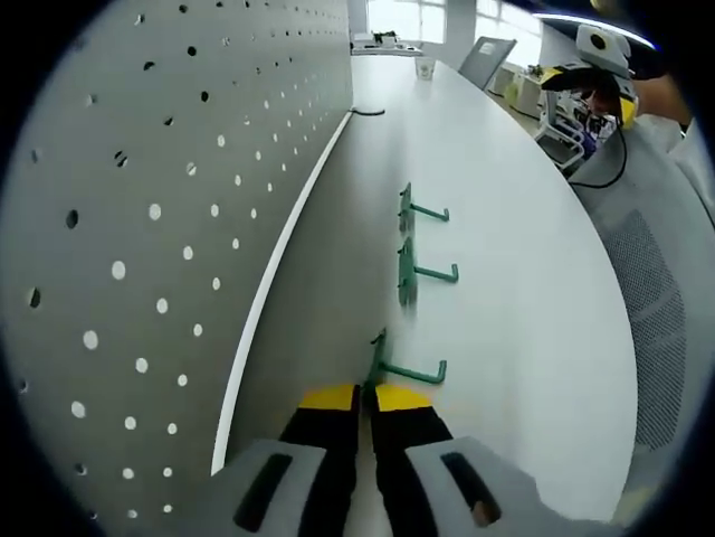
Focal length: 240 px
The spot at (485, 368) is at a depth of 12.3cm.
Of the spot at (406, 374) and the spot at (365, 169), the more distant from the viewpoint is the spot at (365, 169).
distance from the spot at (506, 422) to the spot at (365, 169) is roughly 25.3cm
